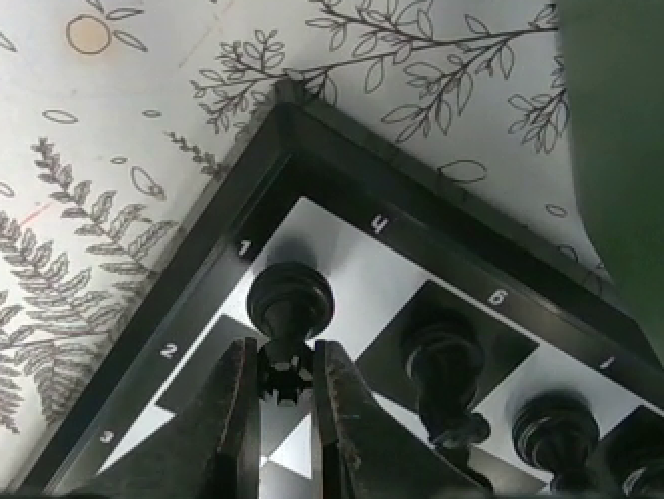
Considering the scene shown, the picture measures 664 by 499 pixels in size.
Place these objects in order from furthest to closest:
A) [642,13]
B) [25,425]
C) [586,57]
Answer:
[25,425]
[586,57]
[642,13]

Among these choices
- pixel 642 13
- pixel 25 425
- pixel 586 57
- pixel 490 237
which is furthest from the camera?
pixel 25 425

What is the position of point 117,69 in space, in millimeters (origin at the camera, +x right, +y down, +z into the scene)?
(-44, -37, 158)

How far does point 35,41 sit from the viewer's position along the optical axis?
0.154 m

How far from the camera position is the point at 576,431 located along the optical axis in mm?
178

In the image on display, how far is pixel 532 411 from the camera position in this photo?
0.182 metres

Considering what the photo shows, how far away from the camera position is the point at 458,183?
6.86 inches

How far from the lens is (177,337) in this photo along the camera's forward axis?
17.2cm

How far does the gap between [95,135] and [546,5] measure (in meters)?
0.095

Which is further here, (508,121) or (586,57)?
(508,121)

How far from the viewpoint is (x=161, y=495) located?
0.252ft

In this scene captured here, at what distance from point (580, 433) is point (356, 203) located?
75 millimetres

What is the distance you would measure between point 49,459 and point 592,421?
5.16 inches

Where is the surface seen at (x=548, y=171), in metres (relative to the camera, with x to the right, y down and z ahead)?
(0.047, -0.017, 0.174)

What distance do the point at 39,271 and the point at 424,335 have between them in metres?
0.090

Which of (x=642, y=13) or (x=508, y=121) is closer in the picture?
(x=642, y=13)

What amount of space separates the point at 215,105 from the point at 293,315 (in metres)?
0.047

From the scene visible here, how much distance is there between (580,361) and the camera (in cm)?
17.9

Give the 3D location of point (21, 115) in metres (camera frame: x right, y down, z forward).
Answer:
(-0.065, -0.028, 0.162)

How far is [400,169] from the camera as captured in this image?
0.159m

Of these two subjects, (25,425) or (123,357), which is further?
(25,425)

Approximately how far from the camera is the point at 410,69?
0.528ft

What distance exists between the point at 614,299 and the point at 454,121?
0.197 ft
